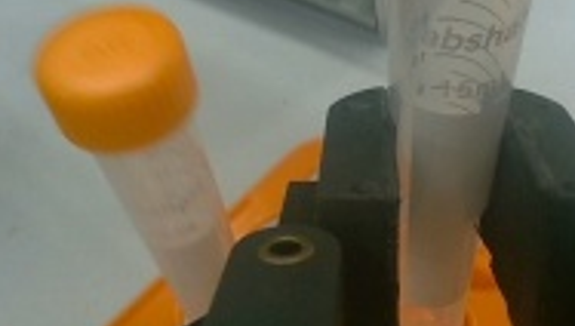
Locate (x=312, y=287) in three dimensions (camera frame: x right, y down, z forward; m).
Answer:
(0.003, 0.012, 0.067)

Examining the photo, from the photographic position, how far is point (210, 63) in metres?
0.311

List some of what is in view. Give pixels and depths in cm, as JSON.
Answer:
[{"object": "orange-capped tube", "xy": [456, 63], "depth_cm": 6.4}]

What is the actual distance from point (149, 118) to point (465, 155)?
0.046 metres

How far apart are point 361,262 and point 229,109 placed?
218mm

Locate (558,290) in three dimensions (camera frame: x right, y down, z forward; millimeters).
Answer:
(31, 15, 74)

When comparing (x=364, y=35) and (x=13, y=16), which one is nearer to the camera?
(x=364, y=35)

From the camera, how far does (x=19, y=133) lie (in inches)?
11.89

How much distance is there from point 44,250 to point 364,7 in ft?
0.524

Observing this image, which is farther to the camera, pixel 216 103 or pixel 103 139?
pixel 216 103

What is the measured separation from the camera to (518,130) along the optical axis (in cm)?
8.0

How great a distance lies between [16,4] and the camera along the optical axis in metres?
0.376

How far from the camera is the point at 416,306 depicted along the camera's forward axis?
0.100 m

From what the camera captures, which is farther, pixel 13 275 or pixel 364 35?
pixel 364 35

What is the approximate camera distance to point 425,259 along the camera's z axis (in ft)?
0.300

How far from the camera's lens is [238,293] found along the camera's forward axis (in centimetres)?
6.7

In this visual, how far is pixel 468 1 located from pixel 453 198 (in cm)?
2.9

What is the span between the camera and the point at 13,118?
1.019ft
